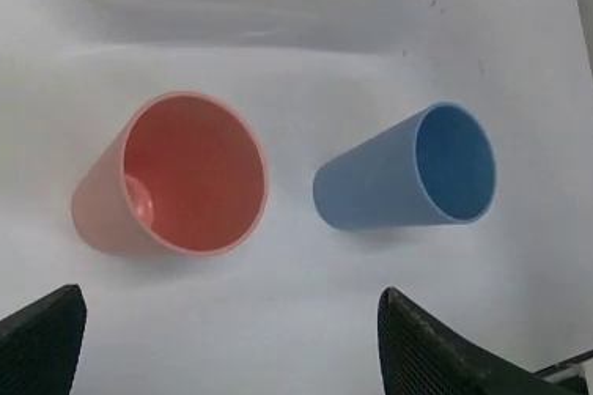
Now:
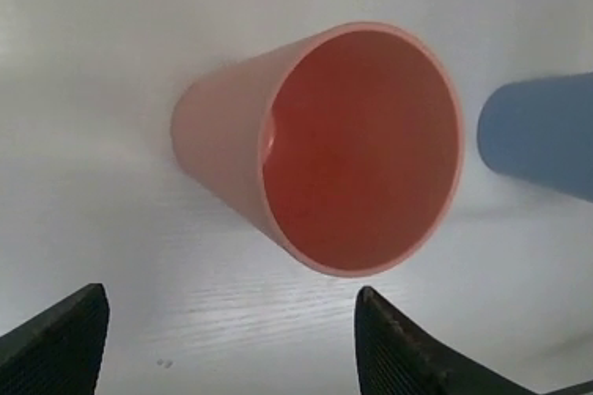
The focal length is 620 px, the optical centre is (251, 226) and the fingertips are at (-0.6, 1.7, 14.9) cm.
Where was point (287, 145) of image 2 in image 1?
[161, 206]
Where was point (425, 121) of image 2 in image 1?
[240, 158]
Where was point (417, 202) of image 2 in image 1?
[247, 210]
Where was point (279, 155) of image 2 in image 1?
[157, 213]
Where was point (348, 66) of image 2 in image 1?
[180, 130]
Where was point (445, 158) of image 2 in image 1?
[258, 178]
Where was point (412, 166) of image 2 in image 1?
[240, 190]
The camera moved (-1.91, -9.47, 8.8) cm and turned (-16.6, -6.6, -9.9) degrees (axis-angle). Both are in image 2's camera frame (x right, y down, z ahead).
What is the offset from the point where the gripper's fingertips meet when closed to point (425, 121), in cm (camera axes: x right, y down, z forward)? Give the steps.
Match in image 1: (240, 158)
Lens distortion: small
Without the rotation = (240, 158) rotated by (16.6, 6.6, 9.9) degrees = (343, -30)
Shift in y = -30 - 121 = -151 px
Pixels from centre = -30 - 226 = -256 px
Depth = (focal length × move down - pixels from centre × move ahead) / shift = (620 × (-9.47) - (-256) × 8.8) / (-151) = (-5871.4 - (-2252.8)) / (-151) = -3618.6 / (-151) = 24.0 cm
Right of the camera = (x - centre x) × depth / focal length = (425 - 251) × 24.0 / 620 = 6.7 cm
Down from the camera = (y - centre y) × depth / focal length = (121 - 226) × 24.0 / 620 = -4.1 cm
Offset = (right, down, depth) - fingertips = (6.7, -4.1, 24.0) - (-0.6, 1.7, 14.9) = (7.3, -5.8, 9.1) cm
Is that point where the fingertips would close? no
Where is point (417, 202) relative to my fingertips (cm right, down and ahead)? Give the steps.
Match in image 1: (247, 210)
Lens distortion: small
Without the rotation = (247, 210) rotated by (16.6, 6.6, 9.9) degrees = (340, 30)
Shift in y = 30 - 202 = -172 px
Pixels from centre = 30 - 226 = -196 px
Depth = (focal length × move down - pixels from centre × move ahead) / shift = (620 × (-9.47) - (-196) × 8.8) / (-172) = (-5871.4 - (-1724.8)) / (-172) = -4146.6 / (-172) = 24.1 cm
Right of the camera = (x - centre x) × depth / focal length = (417 - 251) × 24.1 / 620 = 6.5 cm
Down from the camera = (y - centre y) × depth / focal length = (202 - 226) × 24.1 / 620 = -0.9 cm
Offset = (right, down, depth) - fingertips = (6.5, -0.9, 24.1) - (-0.6, 1.7, 14.9) = (7.1, -2.6, 9.2) cm
Is that point where the fingertips would close? no
